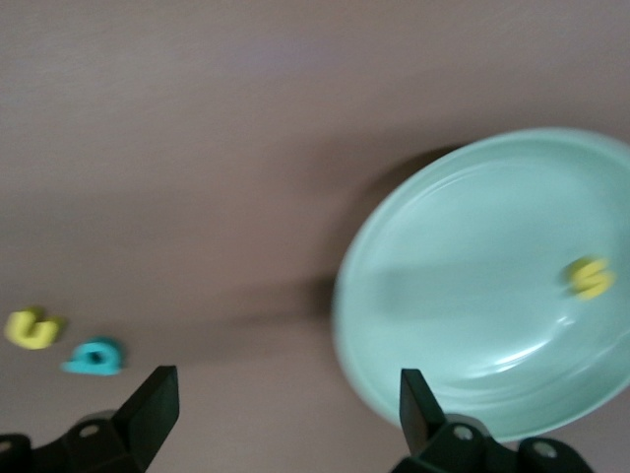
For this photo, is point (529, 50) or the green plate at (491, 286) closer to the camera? point (529, 50)
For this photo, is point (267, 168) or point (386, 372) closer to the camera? point (267, 168)
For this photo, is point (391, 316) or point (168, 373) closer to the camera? point (168, 373)
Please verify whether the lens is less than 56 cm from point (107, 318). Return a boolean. true
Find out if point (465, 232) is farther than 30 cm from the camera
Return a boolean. false
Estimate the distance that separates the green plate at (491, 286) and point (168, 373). ~19.1 cm
